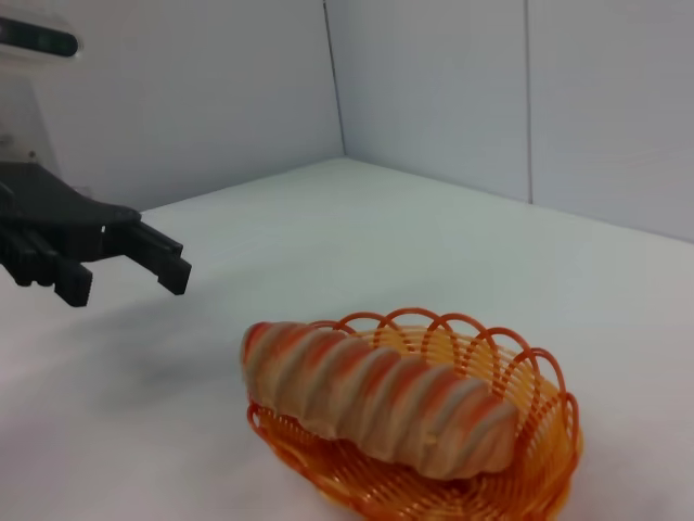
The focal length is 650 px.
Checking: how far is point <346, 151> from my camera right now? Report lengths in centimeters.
103.3

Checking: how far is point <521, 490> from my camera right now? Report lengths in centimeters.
30.5

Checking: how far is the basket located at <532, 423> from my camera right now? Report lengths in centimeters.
32.8

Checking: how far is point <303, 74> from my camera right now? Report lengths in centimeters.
98.3

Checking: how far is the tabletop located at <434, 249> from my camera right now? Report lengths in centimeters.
61.5

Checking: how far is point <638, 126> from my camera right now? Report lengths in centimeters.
55.1

